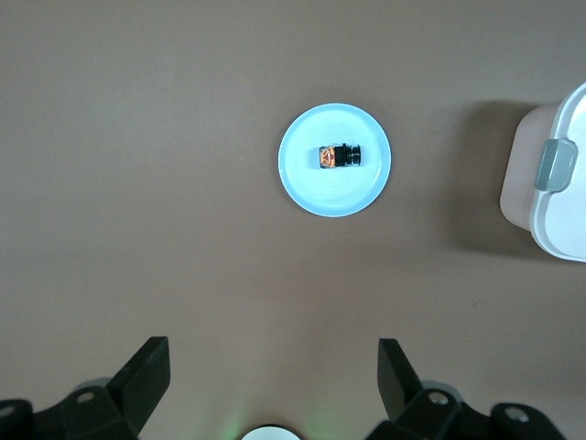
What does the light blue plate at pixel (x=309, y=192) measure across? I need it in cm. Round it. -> 19
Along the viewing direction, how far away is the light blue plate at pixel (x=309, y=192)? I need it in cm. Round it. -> 61
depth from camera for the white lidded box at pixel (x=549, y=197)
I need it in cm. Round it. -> 45
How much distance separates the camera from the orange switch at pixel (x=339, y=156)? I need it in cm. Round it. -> 58
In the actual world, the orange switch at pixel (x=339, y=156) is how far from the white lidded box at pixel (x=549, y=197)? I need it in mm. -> 295
